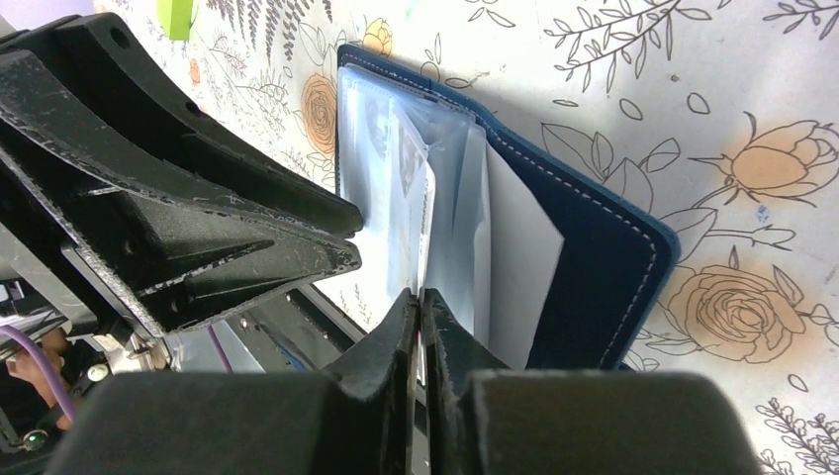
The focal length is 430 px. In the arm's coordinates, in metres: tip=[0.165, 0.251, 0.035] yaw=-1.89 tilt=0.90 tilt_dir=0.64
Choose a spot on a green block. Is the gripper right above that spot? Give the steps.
Green block: pixel (176, 24)
Going straight down, the gripper lands at: (477, 267)
Gap right in the image ≈ -0.265 m
Gap up in the image ≈ 0.100 m
Image right, in the arm's axes = (cos(yaw), sin(yaw)) = (cos(-1.89), sin(-1.89)) = (-0.314, -0.949)
Image up, in the arm's axes = (-sin(yaw), cos(yaw)) = (0.949, -0.314)
Move = gap right · image right + gap up · image up = -0.265 · (-0.314, -0.949) + 0.100 · (0.949, -0.314) = (0.178, 0.220) m
New position = tip + move = (0.165, 0.251) + (0.178, 0.220) = (0.343, 0.471) m
Length of the move = √(0.178² + 0.220²) = 0.283 m
Lined up (within 0.02 m)? 0.283 ≥ 0.02, so no
